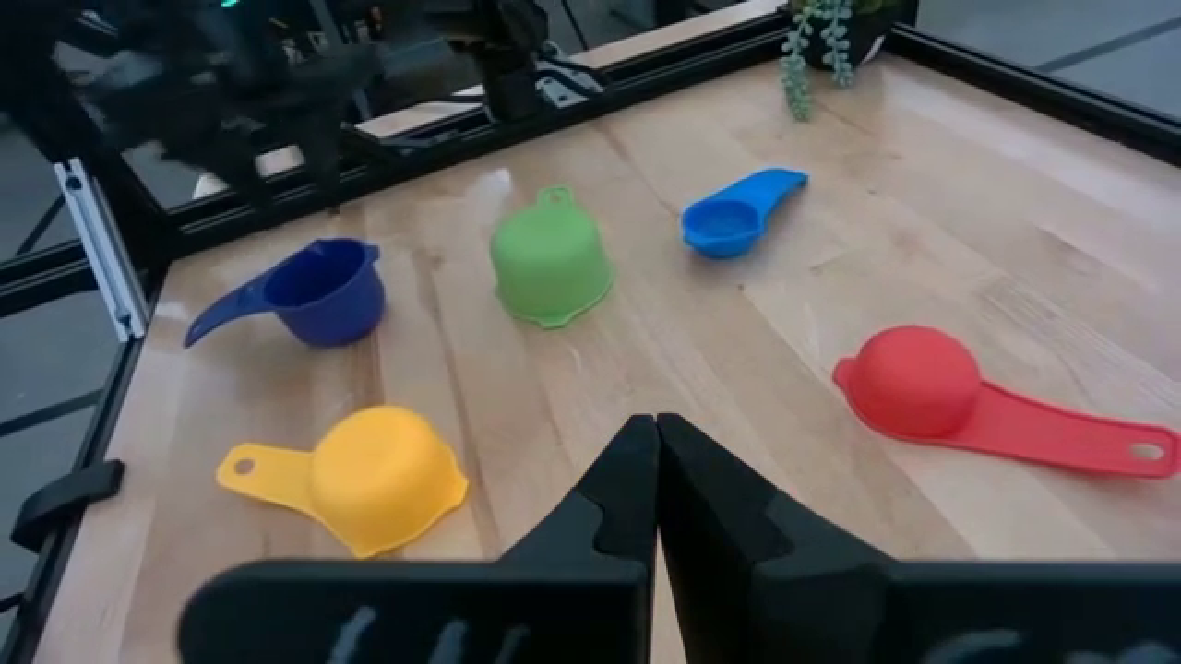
If a flashlight at the green cup were aimed straight at the yellow handle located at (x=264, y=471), which way across the photo would its beam point, left or right? Answer: left
Which horizontal direction in the image must a gripper holding the green cup go to deliver it to the yellow handle, right or left? Answer: left
